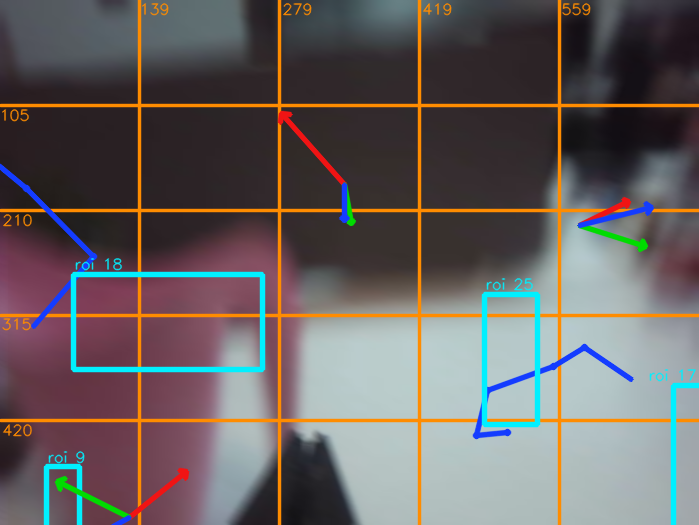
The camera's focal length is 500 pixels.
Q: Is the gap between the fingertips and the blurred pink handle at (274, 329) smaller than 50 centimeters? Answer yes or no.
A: Yes
